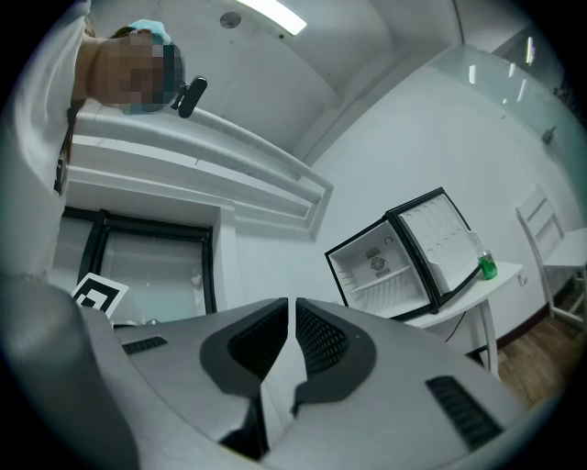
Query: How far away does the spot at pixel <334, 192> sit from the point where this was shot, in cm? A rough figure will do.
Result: 144cm.
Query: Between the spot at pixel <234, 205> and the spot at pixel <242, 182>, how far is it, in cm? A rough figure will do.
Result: 23cm.
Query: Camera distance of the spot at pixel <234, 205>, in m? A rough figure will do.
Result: 1.08m.
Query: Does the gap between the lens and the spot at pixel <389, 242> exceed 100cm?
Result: No.
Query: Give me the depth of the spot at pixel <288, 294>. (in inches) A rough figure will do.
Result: 41in.
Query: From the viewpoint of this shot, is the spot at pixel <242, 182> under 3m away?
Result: Yes.
